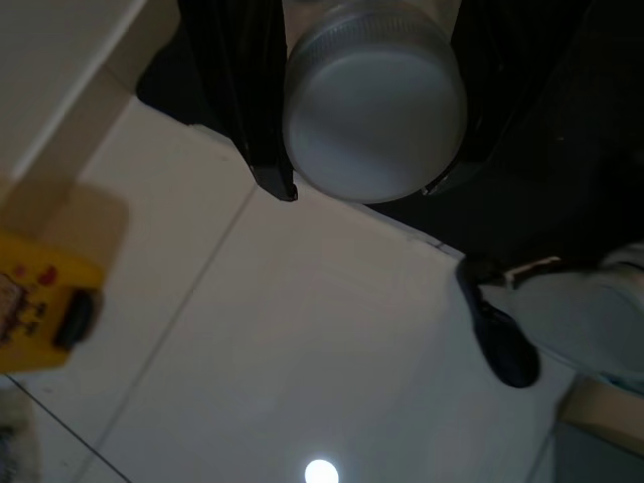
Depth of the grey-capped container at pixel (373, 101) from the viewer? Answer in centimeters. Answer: Approximately 7.4 cm.
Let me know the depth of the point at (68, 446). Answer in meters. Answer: Approximately 0.622 m.
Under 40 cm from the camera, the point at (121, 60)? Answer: Nope.
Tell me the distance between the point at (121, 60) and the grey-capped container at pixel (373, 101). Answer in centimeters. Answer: Approximately 85.4 cm.
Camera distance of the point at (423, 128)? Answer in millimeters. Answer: Approximately 78 mm.
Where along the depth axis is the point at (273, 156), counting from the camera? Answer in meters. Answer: Approximately 0.083 m.
